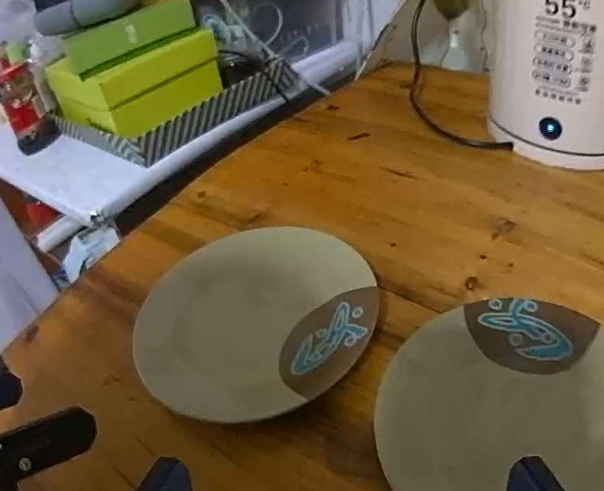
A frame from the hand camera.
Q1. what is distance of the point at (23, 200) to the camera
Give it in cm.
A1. 97.6 cm.

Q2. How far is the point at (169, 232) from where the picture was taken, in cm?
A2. 39.7 cm.

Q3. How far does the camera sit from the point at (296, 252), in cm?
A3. 32.1 cm.

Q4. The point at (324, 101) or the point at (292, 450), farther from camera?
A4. The point at (324, 101).

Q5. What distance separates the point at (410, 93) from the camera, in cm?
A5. 52.8 cm.

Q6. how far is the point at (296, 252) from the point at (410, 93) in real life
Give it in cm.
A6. 30.2 cm.

